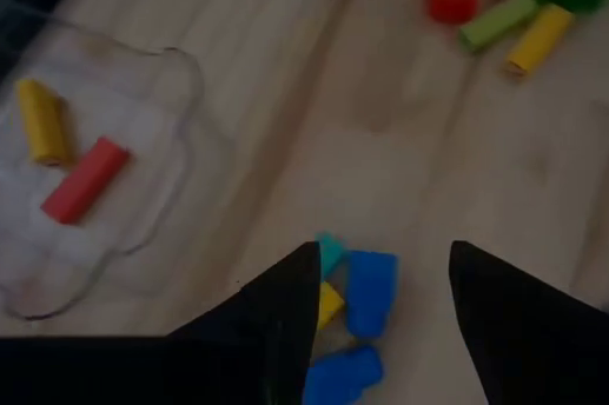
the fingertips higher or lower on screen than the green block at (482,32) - lower
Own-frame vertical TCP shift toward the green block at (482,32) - up
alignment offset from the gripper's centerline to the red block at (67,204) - 0.24 m left and 0.05 m down
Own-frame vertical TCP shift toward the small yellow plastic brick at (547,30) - up
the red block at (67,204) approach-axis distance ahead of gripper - 0.18 m
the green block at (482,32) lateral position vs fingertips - 0.10 m right
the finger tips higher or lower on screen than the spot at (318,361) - higher
